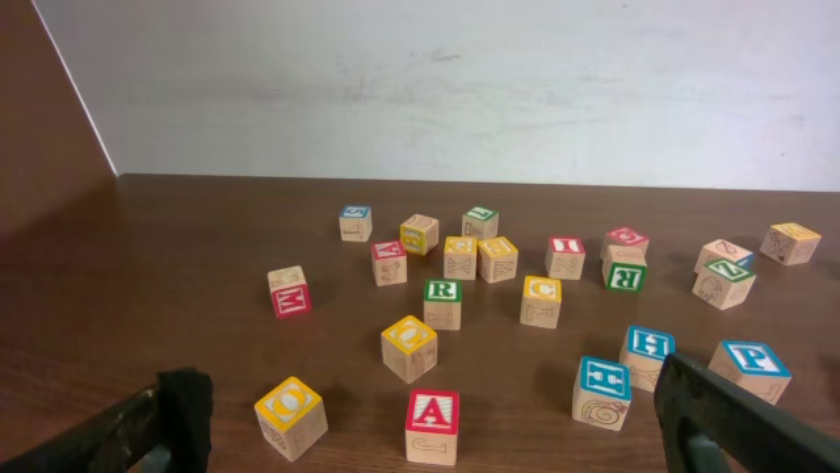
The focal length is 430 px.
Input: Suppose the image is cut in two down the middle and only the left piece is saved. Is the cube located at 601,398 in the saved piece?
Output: no
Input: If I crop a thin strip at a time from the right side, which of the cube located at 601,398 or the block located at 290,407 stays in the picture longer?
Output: the block
